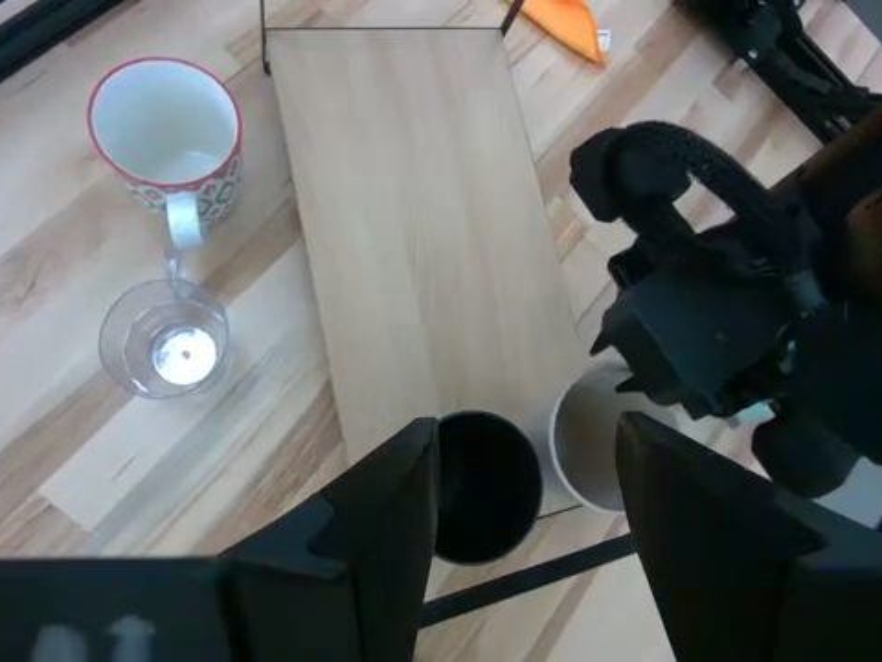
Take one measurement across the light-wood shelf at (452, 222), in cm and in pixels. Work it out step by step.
Actual span ≈ 19.4 cm
Endpoints: (308, 251), (542, 205)
Apparent span = √((542 − 308)² + (251 − 205)²) = 238 px
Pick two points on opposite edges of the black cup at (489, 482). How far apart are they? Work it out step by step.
Actual span ≈ 7.4 cm
Endpoints: (488, 562), (491, 415)
Apparent span = √((491 − 488)² + (562 − 415)²) = 147 px
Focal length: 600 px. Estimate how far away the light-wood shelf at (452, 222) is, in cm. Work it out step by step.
Depth = focal length × actual span ÷ apparent span = 600 × 19.4 ÷ 238 = 48.9 cm
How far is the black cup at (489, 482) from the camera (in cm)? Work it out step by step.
Depth = focal length × actual span ÷ apparent span = 600 × 7.4 ÷ 147 = 30.2 cm
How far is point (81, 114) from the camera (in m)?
0.44
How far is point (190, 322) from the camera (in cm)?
43.7
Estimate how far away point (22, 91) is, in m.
0.43
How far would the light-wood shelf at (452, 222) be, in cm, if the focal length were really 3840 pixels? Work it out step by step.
Depth = focal length × actual span ÷ apparent span = 3840 × 19.4 ÷ 238 = 313.0 cm
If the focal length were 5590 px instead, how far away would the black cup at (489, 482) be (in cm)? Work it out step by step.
Depth = focal length × actual span ÷ apparent span = 5590 × 7.4 ÷ 147 = 281.4 cm
